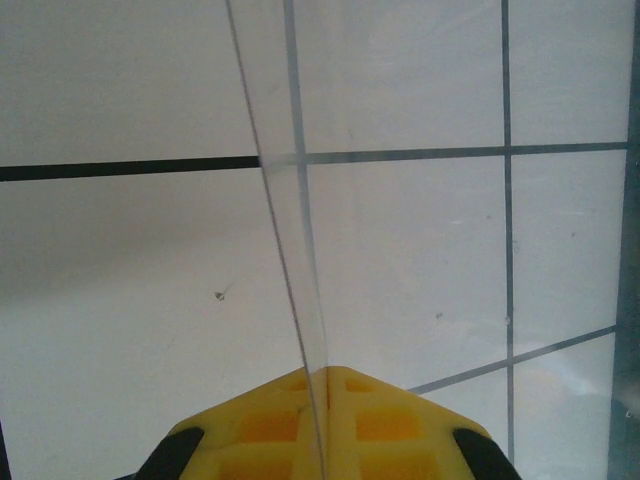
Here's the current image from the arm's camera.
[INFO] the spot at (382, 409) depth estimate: 7.1 centimeters
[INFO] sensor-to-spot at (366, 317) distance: 15.6 centimeters
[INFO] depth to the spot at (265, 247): 13.8 centimeters
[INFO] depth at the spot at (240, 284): 13.6 centimeters
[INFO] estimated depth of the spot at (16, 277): 11.2 centimeters
